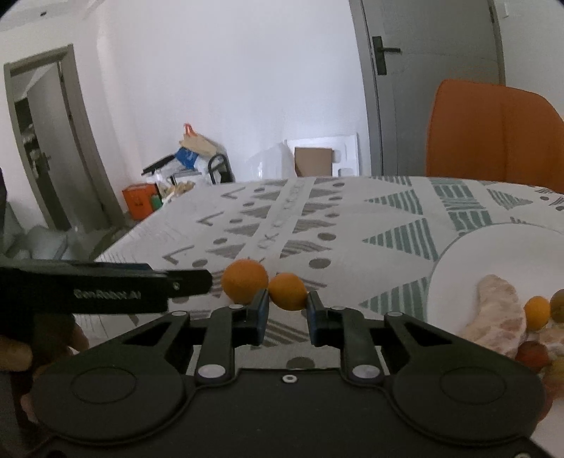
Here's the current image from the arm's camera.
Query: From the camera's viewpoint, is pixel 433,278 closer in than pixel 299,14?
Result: yes
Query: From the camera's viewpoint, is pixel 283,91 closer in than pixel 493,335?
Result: no
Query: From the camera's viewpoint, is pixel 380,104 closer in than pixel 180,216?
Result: no
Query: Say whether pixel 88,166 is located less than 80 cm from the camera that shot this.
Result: no
